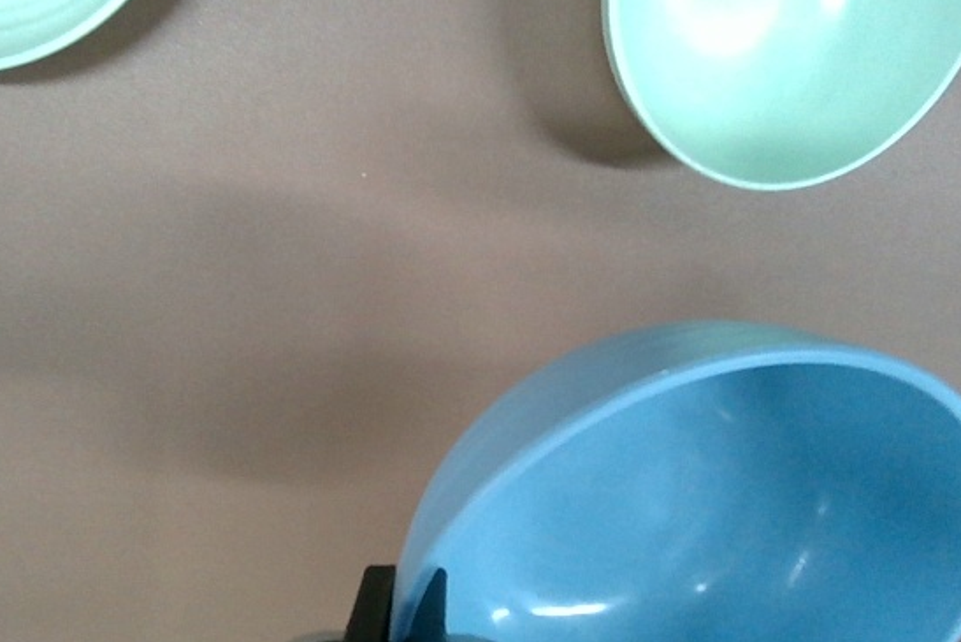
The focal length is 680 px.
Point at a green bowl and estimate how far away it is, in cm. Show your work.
Position in the image: (775, 62)
Opposite edges: (614, 66), (958, 66)
Apparent size = 958 - 614 = 344 px
Actual size ≈ 12.5 cm
Distance = focal length · actual size / apparent size = 680 · 12.5 / 344 = 24.7 cm
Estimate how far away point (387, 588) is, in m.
0.148
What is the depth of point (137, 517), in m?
0.335
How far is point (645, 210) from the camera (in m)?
0.303
